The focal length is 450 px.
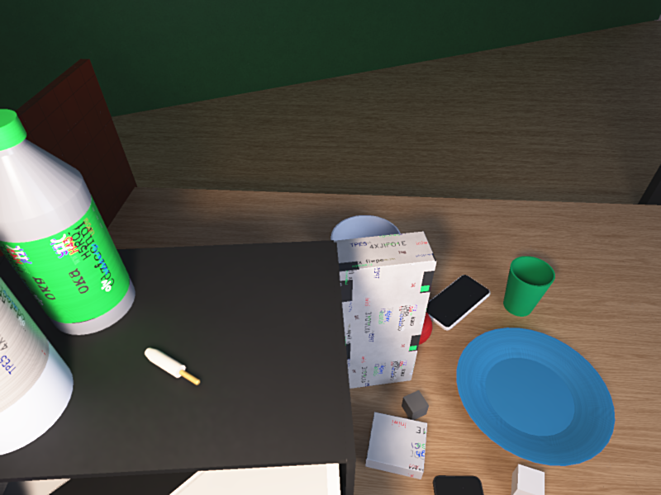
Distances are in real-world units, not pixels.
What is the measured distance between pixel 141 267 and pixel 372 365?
423mm

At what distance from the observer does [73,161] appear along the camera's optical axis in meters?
0.933

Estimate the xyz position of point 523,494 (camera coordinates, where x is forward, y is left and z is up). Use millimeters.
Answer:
(614, -264, -338)

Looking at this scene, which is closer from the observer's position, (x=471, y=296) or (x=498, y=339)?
(x=498, y=339)

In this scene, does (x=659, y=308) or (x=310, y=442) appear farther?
(x=659, y=308)

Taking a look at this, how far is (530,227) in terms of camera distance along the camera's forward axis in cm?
105.3

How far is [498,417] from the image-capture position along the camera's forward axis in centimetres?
71.2

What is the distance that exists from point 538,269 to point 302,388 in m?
0.666

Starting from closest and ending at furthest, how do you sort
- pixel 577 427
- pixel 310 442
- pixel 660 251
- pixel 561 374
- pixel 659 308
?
pixel 310 442 → pixel 577 427 → pixel 561 374 → pixel 659 308 → pixel 660 251

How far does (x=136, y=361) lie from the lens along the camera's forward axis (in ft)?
1.123

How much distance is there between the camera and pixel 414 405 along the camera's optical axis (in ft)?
2.308

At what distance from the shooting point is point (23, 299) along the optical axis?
38.8 cm

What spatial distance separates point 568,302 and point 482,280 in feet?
0.549

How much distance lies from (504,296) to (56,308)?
76.8 centimetres

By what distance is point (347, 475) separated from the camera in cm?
30.5

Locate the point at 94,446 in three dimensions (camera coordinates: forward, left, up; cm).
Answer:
(29.6, 15.5, -13.1)

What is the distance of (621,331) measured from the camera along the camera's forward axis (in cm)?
83.6
